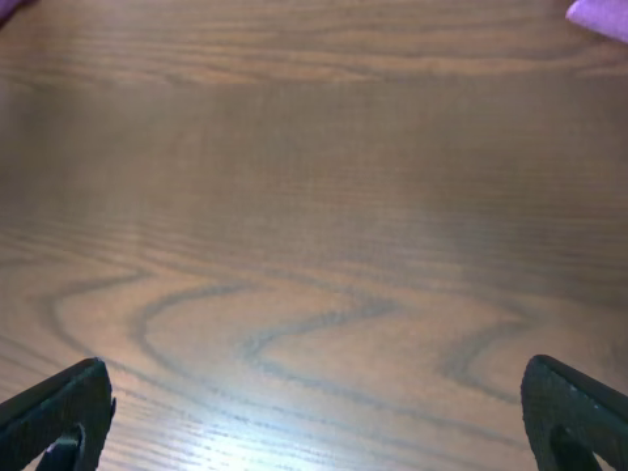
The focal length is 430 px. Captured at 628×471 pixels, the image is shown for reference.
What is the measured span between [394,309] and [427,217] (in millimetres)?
68

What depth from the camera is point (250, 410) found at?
0.950ft

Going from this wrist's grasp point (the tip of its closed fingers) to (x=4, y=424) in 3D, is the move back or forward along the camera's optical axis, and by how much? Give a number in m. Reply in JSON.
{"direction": "back", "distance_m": 0.031}

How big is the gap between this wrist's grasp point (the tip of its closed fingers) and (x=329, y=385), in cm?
19.7

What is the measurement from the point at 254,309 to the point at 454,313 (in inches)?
5.47

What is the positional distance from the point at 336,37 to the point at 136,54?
0.677 ft

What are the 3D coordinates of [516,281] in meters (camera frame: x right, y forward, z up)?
(0.128, 0.270, -0.030)

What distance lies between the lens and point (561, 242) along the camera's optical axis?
0.270m

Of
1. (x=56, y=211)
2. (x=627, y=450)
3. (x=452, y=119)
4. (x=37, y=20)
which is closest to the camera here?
(x=627, y=450)

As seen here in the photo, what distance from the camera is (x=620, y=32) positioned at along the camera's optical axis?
28.8 cm

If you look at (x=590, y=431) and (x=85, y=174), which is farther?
(x=85, y=174)

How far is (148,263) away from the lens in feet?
1.132

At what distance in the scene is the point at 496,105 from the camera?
30.8 centimetres

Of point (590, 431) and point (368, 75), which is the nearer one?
point (590, 431)

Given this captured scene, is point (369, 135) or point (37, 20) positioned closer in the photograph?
point (369, 135)

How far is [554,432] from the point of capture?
8.4 cm

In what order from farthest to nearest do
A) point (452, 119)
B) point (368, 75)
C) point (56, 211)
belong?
point (56, 211), point (368, 75), point (452, 119)

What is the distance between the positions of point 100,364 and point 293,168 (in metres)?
0.260

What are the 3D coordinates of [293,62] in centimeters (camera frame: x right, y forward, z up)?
(-1.8, 36.8, 15.1)

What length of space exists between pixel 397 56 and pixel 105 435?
333 millimetres

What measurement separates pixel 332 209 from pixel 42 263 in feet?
0.871

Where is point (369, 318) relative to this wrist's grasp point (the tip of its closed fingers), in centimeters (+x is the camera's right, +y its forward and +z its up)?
(3.9, 19.2, -2.2)

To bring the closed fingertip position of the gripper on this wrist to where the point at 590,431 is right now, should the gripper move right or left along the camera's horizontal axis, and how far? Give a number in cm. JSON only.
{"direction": "right", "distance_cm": 4.9}

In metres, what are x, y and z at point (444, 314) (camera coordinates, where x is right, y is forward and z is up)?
(0.084, 0.275, -0.051)

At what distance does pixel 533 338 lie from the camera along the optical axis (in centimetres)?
25.8

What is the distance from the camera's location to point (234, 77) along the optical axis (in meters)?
0.380

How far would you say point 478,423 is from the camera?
0.828 ft
